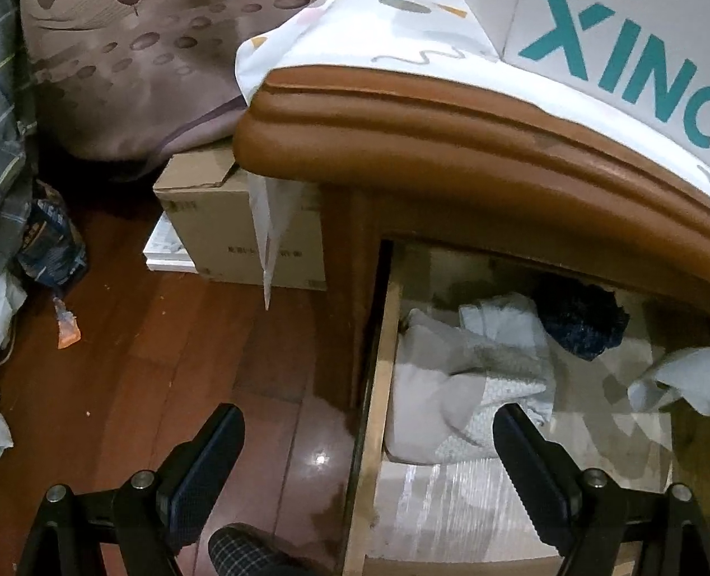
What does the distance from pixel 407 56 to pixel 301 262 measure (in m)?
0.461

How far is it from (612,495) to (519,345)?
0.211m

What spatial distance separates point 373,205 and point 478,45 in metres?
0.090

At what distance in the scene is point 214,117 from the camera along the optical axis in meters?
0.458

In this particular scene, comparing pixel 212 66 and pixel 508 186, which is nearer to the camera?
pixel 508 186

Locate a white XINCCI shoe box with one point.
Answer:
(650, 72)

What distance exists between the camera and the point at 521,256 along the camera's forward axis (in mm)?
158

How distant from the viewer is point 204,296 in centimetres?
60.4

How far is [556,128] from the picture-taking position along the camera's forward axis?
0.084 m

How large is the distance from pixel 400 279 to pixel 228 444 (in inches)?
6.70

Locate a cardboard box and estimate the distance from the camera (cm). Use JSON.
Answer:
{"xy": [237, 229], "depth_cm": 48.0}

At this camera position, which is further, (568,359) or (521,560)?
(568,359)

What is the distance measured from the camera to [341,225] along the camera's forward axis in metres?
0.165

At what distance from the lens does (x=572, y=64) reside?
97 mm

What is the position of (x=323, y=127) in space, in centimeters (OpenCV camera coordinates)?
(-0.9, -4.6, 9.1)

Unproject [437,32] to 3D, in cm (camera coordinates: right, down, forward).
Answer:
(3.5, -11.6, 12.1)

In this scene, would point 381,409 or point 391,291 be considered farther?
point 391,291

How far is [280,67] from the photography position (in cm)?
9.5

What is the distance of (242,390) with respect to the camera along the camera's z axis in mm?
515
